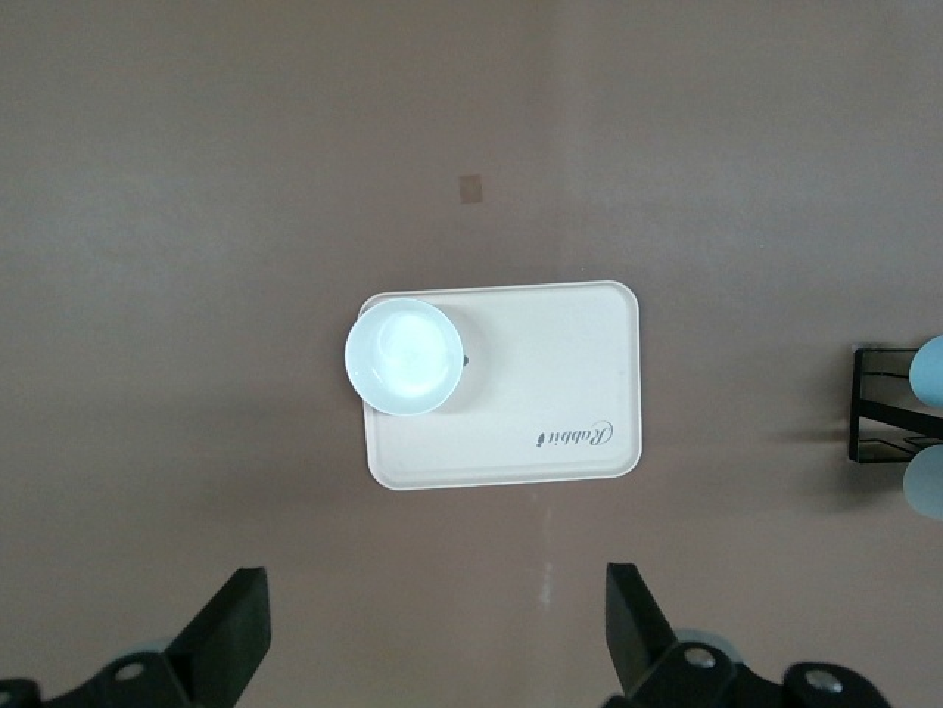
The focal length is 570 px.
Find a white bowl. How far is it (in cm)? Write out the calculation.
Position in the image: (404, 354)
Endpoints: (345, 356), (463, 356)
Apparent span = 463 − 345 = 118 px
True span ≈ 12.0 cm
Distance = focal length × true span / apparent span = 570 × 12.0 / 118 = 58.0 cm
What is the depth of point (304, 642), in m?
0.666
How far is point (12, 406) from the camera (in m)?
0.630
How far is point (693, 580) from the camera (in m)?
0.665
